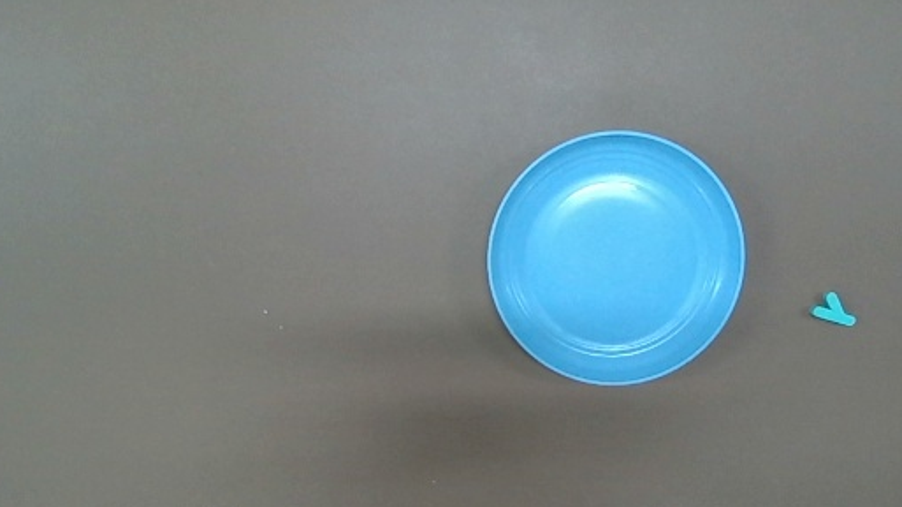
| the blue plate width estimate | 195 millimeters |
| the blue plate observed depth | 541 millimeters |
